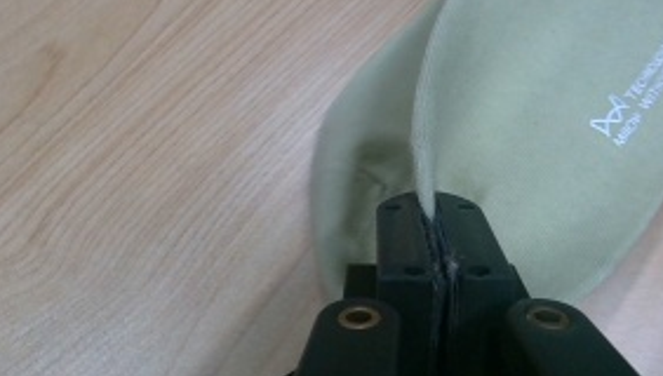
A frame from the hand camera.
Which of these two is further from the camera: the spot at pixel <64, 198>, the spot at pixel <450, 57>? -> spot at pixel <64, 198>
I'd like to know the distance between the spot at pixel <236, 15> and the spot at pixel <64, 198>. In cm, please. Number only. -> 8.0
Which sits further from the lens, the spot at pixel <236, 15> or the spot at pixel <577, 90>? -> spot at pixel <236, 15>
